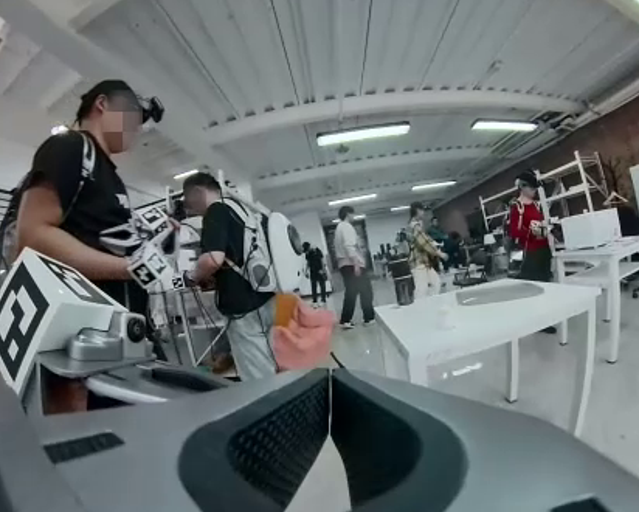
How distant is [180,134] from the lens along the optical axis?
2.251 meters

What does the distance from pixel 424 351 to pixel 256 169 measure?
14.280 feet

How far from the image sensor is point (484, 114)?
293.4 cm

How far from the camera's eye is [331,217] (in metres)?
5.693

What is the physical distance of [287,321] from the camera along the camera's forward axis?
2269 mm

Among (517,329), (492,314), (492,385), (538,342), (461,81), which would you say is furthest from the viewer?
(461,81)

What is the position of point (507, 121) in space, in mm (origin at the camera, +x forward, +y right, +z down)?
(2527, 2694, -1952)

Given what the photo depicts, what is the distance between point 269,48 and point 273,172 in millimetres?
2865

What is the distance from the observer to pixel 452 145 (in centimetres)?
410.8

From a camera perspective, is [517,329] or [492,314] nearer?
[517,329]

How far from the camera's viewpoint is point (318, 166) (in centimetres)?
453.0

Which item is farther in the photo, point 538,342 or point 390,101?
point 390,101

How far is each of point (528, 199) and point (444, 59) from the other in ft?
5.640

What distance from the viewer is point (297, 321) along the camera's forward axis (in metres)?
2.332

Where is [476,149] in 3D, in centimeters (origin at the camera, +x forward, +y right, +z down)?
(422.7, 339.3, -232.3)

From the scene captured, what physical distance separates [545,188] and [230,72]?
5.395 metres

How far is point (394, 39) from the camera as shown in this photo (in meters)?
1.657

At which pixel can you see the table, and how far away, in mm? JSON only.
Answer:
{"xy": [490, 314], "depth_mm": 694}
